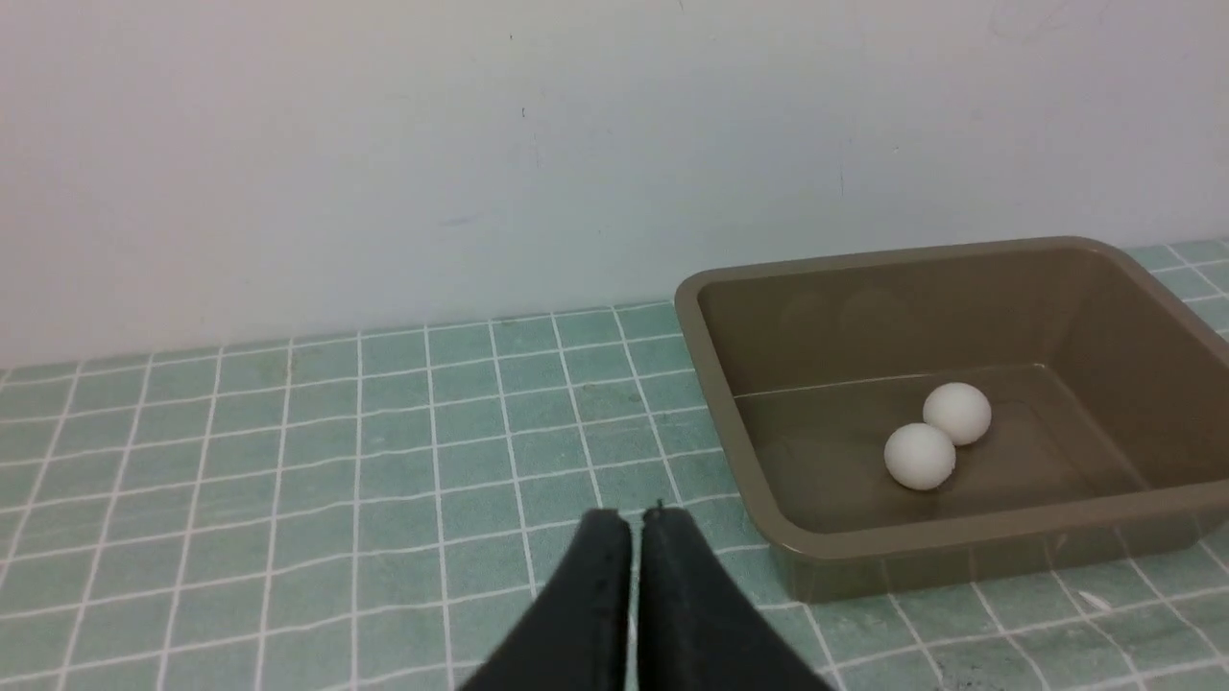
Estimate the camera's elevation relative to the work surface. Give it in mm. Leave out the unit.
407

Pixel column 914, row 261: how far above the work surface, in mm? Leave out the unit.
91

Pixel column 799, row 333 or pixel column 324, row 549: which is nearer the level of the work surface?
pixel column 324, row 549

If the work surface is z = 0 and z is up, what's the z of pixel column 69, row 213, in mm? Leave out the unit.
115

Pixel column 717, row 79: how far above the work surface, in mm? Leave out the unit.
173

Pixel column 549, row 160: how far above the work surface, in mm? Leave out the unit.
124

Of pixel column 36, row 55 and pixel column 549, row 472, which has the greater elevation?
pixel column 36, row 55

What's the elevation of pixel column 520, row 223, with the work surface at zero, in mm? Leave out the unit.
77

